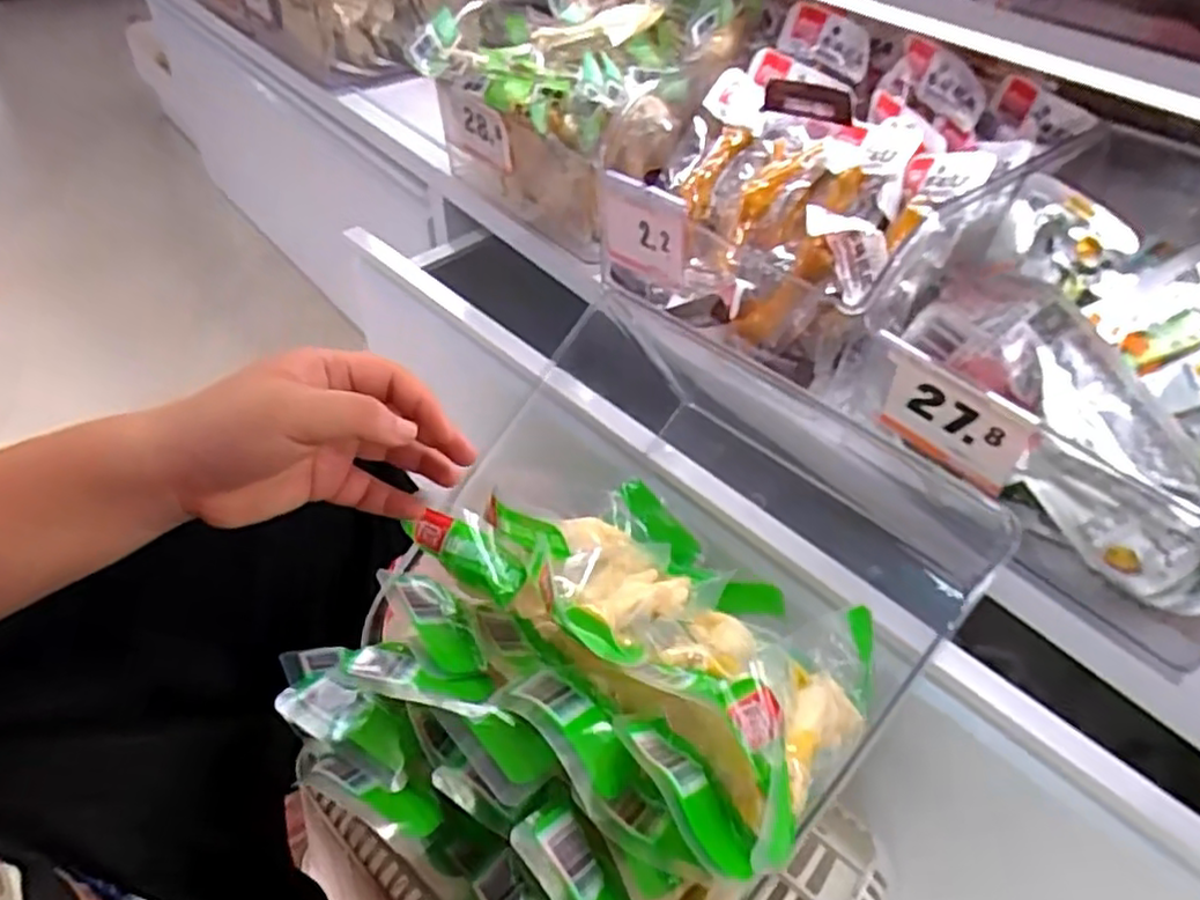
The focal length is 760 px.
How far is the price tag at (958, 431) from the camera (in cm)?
43.7
